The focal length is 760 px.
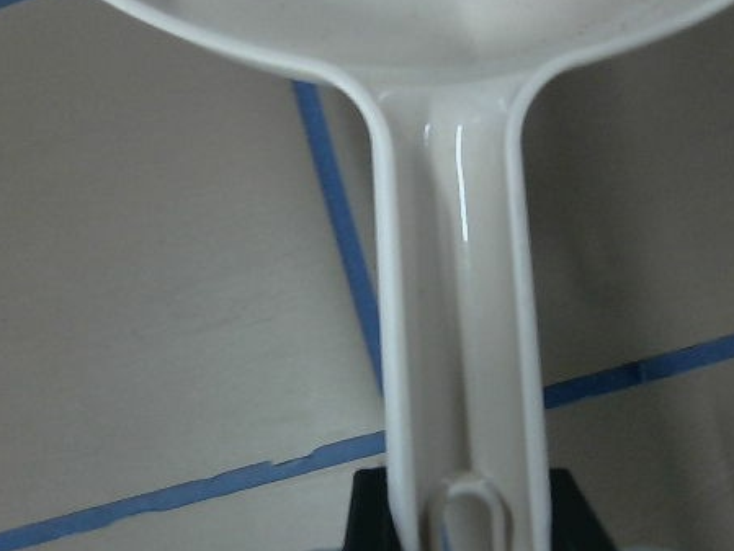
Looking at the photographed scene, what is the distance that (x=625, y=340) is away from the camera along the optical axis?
32.6cm

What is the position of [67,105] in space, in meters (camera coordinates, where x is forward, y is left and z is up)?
(0.344, 0.134, 0.076)

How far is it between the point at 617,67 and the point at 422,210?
197 millimetres

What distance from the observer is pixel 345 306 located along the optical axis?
340mm

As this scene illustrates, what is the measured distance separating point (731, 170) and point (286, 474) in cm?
23.7

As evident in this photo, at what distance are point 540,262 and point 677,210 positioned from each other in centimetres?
6.2

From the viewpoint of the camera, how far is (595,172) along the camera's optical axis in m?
0.319

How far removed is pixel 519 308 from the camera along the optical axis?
14.7cm

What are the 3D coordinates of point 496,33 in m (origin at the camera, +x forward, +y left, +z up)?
(0.207, -0.036, 0.067)

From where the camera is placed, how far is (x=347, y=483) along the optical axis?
0.351 metres

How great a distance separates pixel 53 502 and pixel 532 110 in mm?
286

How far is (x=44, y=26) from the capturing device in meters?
0.340

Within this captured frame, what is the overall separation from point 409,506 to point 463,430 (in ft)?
0.067

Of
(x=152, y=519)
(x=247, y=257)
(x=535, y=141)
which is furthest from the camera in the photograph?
(x=152, y=519)

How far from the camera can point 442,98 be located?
15.5 centimetres

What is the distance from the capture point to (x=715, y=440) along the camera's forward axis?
327mm

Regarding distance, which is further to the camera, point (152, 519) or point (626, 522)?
point (152, 519)

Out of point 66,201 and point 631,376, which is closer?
point 631,376

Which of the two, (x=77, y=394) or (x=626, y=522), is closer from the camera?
(x=626, y=522)

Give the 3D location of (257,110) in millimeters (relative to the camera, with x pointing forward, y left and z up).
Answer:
(333, 48, 73)

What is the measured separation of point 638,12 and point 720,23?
0.144 m

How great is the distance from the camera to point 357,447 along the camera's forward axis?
0.347m

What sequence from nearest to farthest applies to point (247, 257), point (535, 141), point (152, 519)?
point (535, 141) → point (247, 257) → point (152, 519)
